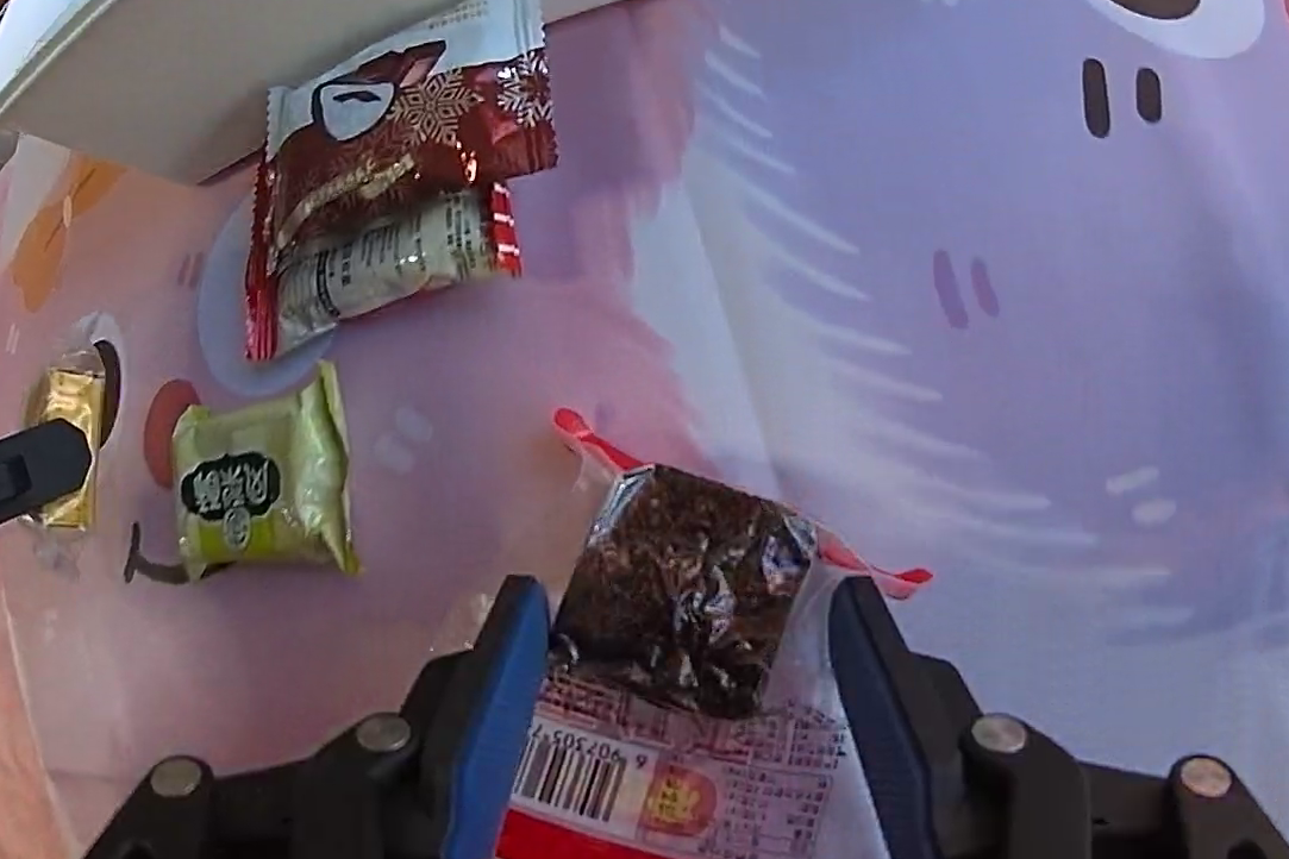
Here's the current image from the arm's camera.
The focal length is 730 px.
- To tow the green packet at (258, 474) further from the centre of the photo, which side of it should the rope be tied to, left or right?
- Left
- If the arm must stay on the far side of the dark snack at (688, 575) from the green packet at (258, 474), which side of the dark snack should it be on, right or left?
- Right
- Were the dark snack swapped with the dark red-edged packet at (437, 108), would the dark snack move toward the right side of the frame?
- No
- If a crop mistakenly cut the dark red-edged packet at (437, 108) out of the photo, which half was removed, left or right?
- Left
- Scanning this photo from bottom to top, which of the dark snack or the dark red-edged packet at (437, 108) do you reach last?
- The dark red-edged packet
